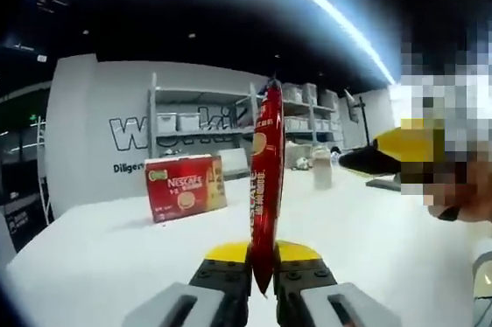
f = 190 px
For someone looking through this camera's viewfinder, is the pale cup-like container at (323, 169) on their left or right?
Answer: right
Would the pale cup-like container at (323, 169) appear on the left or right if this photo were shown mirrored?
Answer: left
